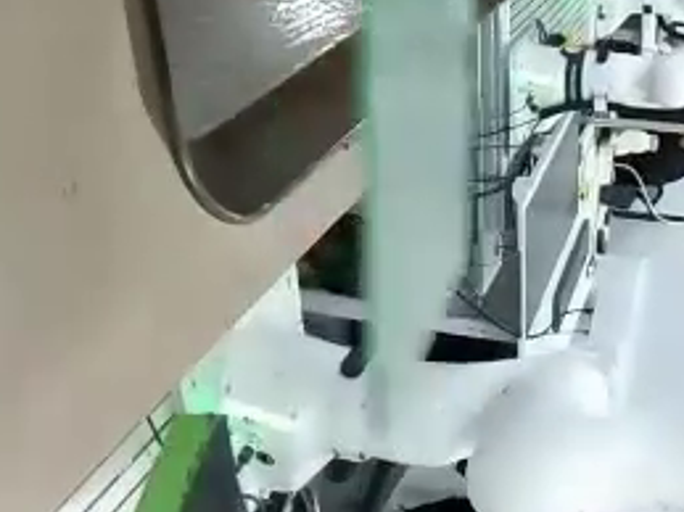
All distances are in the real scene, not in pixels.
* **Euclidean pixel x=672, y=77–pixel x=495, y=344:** 0.76 m
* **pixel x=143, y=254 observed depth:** 0.65 m
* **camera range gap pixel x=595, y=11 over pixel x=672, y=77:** 0.67 m
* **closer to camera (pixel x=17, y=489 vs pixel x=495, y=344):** Pixel x=17, y=489
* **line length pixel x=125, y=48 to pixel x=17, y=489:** 0.28 m
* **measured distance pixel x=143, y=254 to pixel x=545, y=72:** 1.41 m
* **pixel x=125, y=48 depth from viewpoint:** 0.59 m
